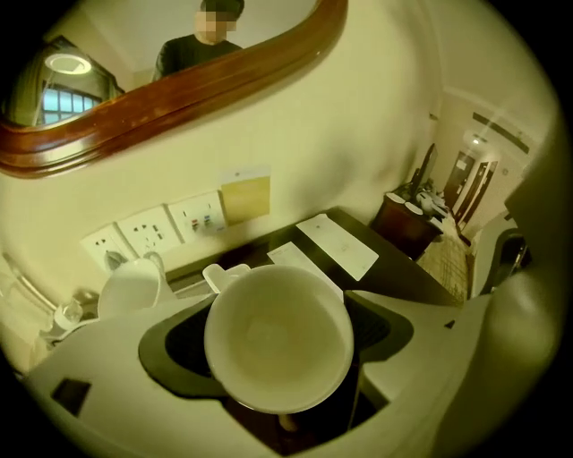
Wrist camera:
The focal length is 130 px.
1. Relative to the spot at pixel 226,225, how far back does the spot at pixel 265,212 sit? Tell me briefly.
Something like 1.7in.
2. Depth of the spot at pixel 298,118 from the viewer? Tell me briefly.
8.7in or so.
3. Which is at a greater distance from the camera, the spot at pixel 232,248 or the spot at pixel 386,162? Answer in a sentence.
That would be the spot at pixel 386,162.
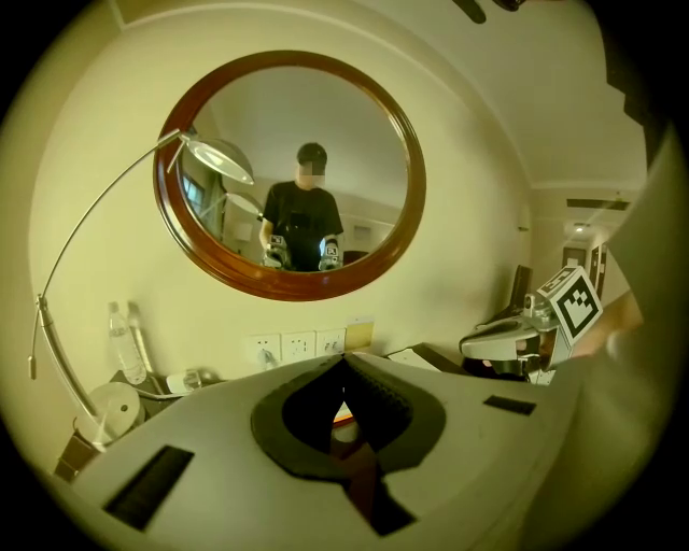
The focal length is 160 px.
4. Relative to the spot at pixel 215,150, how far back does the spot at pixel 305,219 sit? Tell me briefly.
Something like 9.4in.
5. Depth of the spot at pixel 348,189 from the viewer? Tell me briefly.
16.3in or so.
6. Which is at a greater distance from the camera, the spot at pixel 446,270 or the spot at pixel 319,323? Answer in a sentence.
That would be the spot at pixel 446,270.
